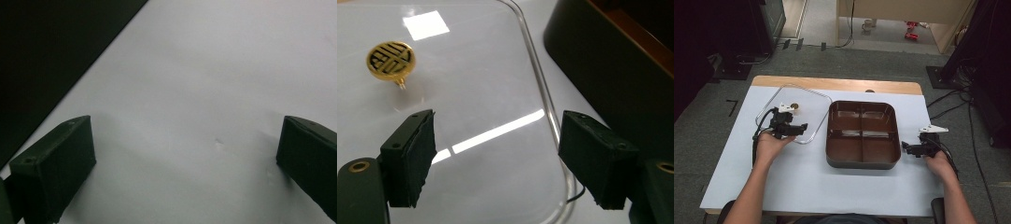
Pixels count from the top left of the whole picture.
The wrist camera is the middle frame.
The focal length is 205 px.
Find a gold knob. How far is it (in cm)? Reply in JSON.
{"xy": [390, 58], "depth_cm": 14.5}
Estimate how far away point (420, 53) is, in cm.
19.7
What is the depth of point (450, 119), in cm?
16.8
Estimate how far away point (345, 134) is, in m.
0.155
